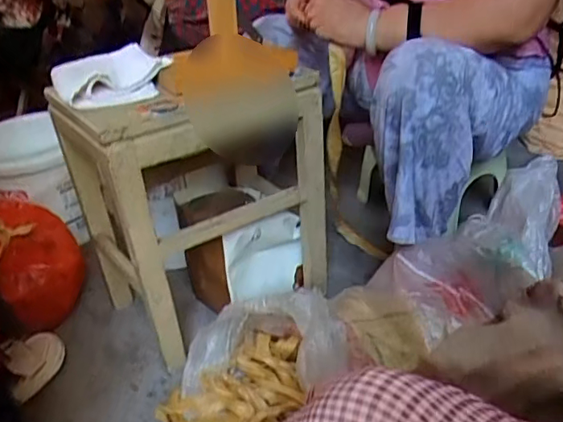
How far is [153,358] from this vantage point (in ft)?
3.05

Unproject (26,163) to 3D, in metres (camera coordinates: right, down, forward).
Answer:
(-0.534, -0.098, 1.130)

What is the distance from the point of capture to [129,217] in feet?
2.46

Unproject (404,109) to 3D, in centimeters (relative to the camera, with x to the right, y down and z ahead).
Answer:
(16.8, -13.9, 74.0)

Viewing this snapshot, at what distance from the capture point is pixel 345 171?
1.30 metres

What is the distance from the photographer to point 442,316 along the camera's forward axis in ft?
2.50

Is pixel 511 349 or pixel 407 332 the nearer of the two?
pixel 511 349

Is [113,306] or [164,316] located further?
[113,306]

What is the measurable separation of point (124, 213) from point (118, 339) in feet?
1.12

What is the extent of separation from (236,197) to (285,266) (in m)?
0.16

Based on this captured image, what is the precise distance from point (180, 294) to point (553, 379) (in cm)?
73.4

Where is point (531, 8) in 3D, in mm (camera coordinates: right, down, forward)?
(397, -322, 860)

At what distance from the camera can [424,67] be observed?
731 mm

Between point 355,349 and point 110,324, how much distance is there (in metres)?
0.50

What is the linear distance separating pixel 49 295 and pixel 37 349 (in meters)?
0.09

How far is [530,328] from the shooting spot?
0.68 meters

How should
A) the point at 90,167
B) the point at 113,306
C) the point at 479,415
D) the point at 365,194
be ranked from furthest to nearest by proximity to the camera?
the point at 365,194 > the point at 113,306 > the point at 90,167 > the point at 479,415

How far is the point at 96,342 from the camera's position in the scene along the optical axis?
0.98 metres

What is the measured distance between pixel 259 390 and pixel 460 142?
1.552 feet

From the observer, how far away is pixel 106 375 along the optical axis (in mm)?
920

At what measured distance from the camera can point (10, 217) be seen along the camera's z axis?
1009 millimetres

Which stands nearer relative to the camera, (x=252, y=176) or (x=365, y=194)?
(x=252, y=176)

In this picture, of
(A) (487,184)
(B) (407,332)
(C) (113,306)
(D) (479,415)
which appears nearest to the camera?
(D) (479,415)
